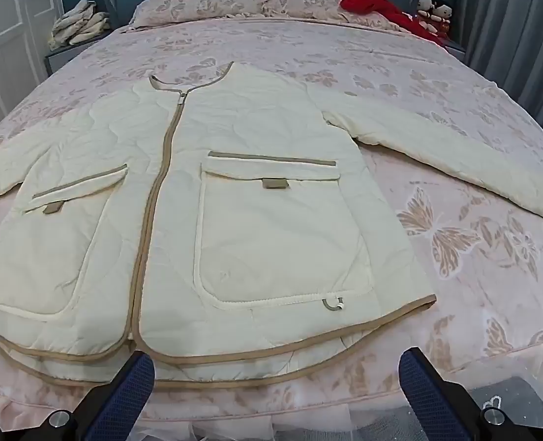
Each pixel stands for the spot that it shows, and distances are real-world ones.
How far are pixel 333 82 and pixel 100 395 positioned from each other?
688 millimetres

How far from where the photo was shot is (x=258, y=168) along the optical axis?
34.9 centimetres

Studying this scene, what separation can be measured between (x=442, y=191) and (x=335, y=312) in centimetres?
26.3

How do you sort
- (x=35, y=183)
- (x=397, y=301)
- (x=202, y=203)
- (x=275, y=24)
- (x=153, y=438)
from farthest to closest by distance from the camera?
(x=275, y=24), (x=35, y=183), (x=202, y=203), (x=397, y=301), (x=153, y=438)

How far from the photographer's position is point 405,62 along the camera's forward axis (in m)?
0.854

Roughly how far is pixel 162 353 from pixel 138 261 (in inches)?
3.63

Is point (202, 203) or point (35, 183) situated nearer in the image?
point (202, 203)

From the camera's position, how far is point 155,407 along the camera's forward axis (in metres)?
0.196

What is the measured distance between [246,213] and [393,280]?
0.493ft

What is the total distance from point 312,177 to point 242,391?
236 millimetres

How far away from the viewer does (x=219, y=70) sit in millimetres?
662

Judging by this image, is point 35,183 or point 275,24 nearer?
point 35,183

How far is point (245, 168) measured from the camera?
13.79 inches

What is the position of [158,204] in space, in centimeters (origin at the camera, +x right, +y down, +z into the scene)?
(-11.9, -2.0, 30.9)

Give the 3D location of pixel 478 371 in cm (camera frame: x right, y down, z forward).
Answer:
(19.2, 13.1, 20.7)

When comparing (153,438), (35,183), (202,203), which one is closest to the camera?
(153,438)

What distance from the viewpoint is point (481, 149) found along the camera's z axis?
457 millimetres

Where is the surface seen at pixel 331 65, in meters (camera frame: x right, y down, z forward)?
(0.153, -0.416, 0.722)

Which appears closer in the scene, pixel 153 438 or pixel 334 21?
pixel 153 438

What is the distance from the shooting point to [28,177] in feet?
1.194

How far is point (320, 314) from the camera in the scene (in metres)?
0.231

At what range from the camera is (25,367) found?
7.69 inches

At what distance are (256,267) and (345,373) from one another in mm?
116
